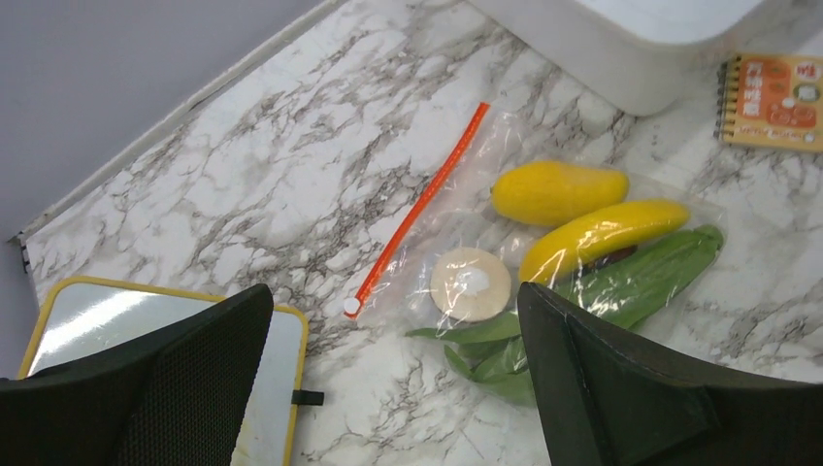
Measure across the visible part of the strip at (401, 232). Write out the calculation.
Physical size ≈ 28.5 cm
Edges: (347, 316), (486, 103)
Size in pixels = √((486 − 347)² + (316 − 103)²) = 254 px
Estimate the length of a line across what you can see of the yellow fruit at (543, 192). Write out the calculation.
Physical size ≈ 11.5 cm
Edges: (492, 189), (623, 199)
Size in pixels = √((623 − 492)² + (199 − 189)²) = 131 px
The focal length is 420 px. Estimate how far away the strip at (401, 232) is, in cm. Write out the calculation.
Distance = focal length × physical size ÷ size in pixels = 420 × 28.5 ÷ 254 = 47.1 cm
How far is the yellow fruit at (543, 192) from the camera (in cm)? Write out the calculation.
Distance = focal length × physical size ÷ size in pixels = 420 × 11.5 ÷ 131 = 36.9 cm
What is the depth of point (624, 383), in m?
0.079
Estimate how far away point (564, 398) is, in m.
0.111
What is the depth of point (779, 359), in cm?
33.9
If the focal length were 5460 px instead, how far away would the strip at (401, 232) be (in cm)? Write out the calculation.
Distance = focal length × physical size ÷ size in pixels = 5460 × 28.5 ÷ 254 = 612.6 cm
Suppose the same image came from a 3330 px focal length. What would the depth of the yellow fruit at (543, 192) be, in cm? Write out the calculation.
Distance = focal length × physical size ÷ size in pixels = 3330 × 11.5 ÷ 131 = 292.3 cm
